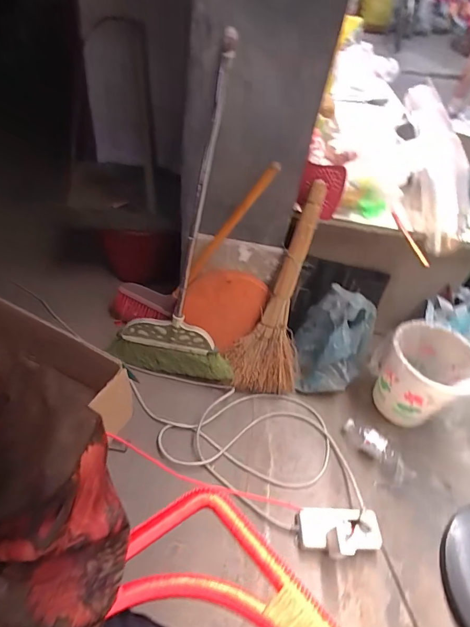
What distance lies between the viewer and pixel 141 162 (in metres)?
1.186

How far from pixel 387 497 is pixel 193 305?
68.6 cm

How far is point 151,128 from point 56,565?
105.8cm

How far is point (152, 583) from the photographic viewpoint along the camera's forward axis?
34.0 cm

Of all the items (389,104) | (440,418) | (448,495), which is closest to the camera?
(448,495)

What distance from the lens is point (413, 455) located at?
1043mm

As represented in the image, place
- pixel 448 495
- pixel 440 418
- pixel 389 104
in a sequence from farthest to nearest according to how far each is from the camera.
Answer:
pixel 389 104 → pixel 440 418 → pixel 448 495

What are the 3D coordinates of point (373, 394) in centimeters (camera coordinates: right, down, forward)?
(40.0, 23.4, 111.2)

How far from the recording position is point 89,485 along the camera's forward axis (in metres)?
0.314

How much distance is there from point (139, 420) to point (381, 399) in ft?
2.177

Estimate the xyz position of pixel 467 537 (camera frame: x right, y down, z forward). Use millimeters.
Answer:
(595, 573, 982)

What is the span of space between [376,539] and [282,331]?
1.679 feet

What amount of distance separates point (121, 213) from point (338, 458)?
895 millimetres

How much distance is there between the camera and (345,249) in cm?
106.5

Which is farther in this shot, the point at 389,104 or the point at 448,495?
the point at 389,104

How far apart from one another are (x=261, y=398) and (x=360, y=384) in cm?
30.7

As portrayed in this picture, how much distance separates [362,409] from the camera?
1138mm

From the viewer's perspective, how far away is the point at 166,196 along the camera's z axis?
1.412m

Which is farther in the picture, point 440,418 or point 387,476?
point 440,418

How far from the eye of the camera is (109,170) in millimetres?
1245

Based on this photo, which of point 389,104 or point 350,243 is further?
point 389,104

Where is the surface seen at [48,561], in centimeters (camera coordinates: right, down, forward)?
(-13.4, 17.9, 27.4)

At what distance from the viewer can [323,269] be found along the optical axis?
1391 millimetres
